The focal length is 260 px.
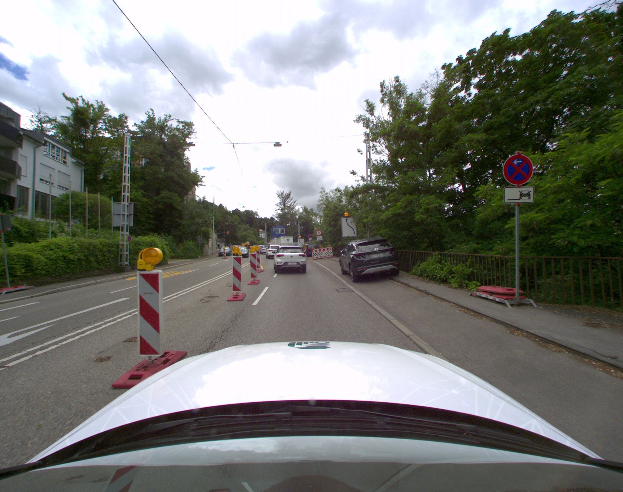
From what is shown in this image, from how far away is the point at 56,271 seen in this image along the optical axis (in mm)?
11792

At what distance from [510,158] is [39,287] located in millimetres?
16628

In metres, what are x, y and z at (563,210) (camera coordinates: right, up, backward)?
(5.65, 0.79, -5.89)

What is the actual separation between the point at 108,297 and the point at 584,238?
12.5m

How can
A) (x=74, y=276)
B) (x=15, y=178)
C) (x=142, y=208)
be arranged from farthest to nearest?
(x=142, y=208) > (x=15, y=178) > (x=74, y=276)

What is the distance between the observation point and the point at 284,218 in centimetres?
6211

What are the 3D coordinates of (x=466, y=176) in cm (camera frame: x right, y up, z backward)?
(858, 378, -1436)

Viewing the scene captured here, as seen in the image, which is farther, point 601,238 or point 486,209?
point 486,209

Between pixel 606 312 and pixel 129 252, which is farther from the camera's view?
pixel 129 252

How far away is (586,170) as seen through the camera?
5.42 metres

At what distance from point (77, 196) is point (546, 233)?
30.6 meters

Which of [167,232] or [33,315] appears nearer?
[33,315]

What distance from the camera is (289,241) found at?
171 ft

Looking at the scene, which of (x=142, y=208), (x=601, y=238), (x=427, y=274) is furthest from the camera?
(x=142, y=208)

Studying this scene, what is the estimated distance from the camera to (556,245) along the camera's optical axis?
667 centimetres

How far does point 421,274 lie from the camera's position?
953cm

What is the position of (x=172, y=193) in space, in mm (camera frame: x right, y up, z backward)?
(-18517, 6888, -33462)

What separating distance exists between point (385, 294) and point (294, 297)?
2.69 m

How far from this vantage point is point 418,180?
10.8 m

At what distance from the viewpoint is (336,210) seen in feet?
95.3

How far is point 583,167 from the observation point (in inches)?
212

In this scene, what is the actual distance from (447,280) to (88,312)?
982 centimetres

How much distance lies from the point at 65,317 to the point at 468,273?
33.3ft
